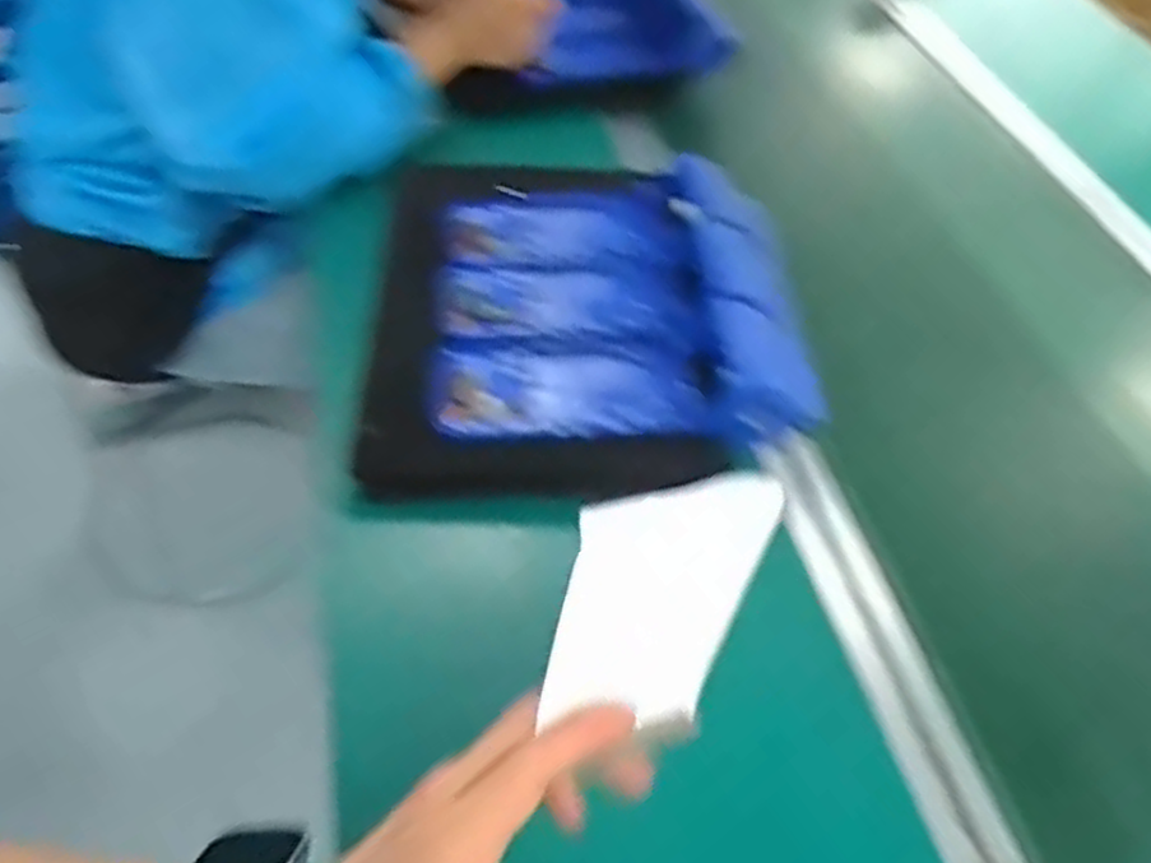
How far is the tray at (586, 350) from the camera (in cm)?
72.3
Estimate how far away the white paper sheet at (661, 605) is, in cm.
34.9
